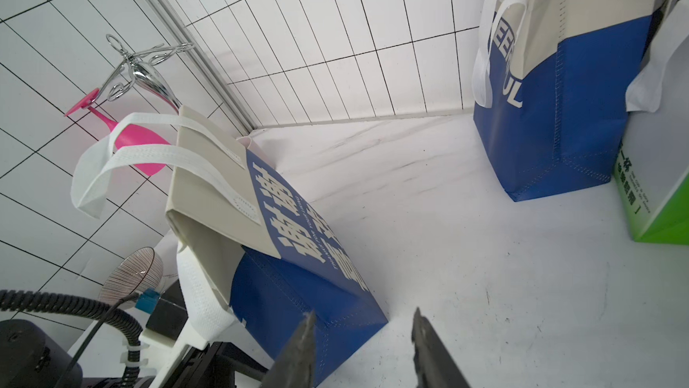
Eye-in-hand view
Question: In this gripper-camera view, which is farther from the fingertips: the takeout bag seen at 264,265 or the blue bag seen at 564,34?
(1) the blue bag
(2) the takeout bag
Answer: (1) the blue bag

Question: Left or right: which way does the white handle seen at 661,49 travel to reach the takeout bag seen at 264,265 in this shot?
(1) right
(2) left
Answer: (2) left

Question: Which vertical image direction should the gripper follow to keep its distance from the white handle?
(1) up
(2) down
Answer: (2) down

